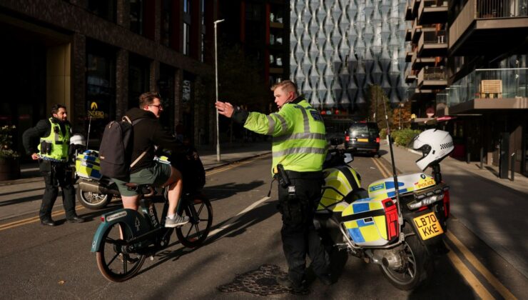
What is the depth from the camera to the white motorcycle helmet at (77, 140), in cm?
761.5
